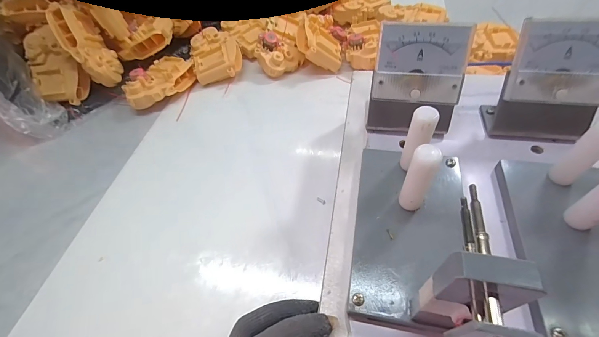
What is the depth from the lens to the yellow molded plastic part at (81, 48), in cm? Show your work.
Edges: (52, 3), (116, 84)
True span across the view ~ 14.0 cm
Span in the image = sqrt((116 - 52)**2 + (84 - 3)**2) = 103 px
Focal length ~ 290 px
Depth = focal length * true span / span in the image = 290 * 14.0 / 103 = 39.4 cm
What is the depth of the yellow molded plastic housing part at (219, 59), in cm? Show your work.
Edges: (210, 26), (210, 83)
True span across the view ~ 8.7 cm
Span in the image = 83 - 26 = 57 px
Depth = focal length * true span / span in the image = 290 * 8.7 / 57 = 44.3 cm
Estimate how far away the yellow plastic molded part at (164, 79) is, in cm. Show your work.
Edges: (125, 96), (193, 64)
True span across the view ~ 10.9 cm
Span in the image = sqrt((193 - 125)**2 + (96 - 64)**2) = 75 px
Depth = focal length * true span / span in the image = 290 * 10.9 / 75 = 42.1 cm
